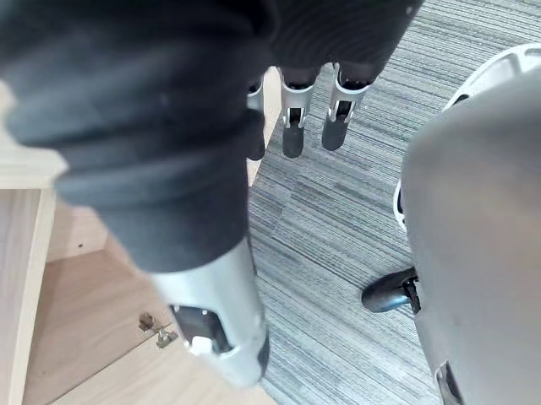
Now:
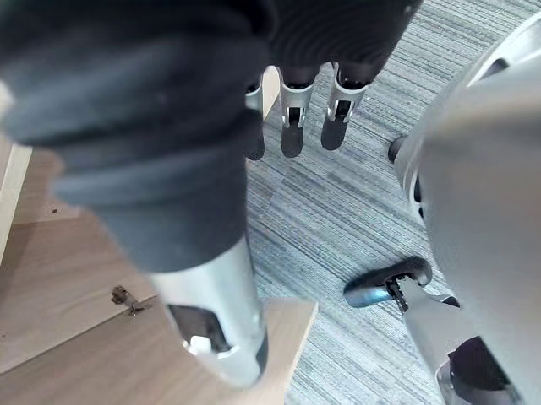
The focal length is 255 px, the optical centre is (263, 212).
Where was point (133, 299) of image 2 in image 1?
[159, 325]
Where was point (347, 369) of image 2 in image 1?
[376, 378]
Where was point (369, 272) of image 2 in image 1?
[386, 277]
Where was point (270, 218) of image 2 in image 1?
[282, 232]
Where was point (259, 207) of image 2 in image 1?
[270, 223]
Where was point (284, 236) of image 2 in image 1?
[298, 249]
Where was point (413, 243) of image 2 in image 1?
hidden
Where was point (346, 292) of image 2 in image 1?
[364, 298]
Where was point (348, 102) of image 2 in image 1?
on the gripper
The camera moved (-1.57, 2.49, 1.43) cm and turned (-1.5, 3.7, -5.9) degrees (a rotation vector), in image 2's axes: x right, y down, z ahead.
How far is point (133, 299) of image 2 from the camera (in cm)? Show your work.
In image 1: (159, 325)
Lens distortion: small
With the camera's turn undone = (159, 325) rotated by (1.5, -3.7, 5.9) degrees = (129, 308)
Shift in y = 308 - 299 = 9 px, too small to triangulate
Depth ≈ 62.2 cm
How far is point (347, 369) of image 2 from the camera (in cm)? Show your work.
In image 1: (376, 378)
Lens distortion: small
With the camera's turn undone = (376, 378) rotated by (1.5, -3.7, 5.9) degrees = (339, 374)
Shift in x = 339 - 347 = -8 px, too small to triangulate
Depth ≈ 63.1 cm
